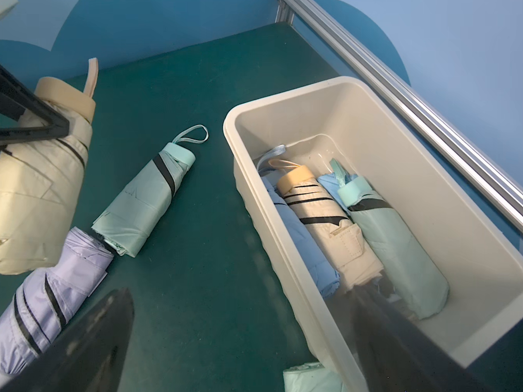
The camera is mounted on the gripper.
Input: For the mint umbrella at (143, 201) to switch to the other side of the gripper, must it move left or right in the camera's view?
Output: right
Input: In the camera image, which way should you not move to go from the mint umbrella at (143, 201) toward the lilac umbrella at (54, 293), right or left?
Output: right
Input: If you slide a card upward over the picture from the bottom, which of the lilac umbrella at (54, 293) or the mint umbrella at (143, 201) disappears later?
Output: the mint umbrella
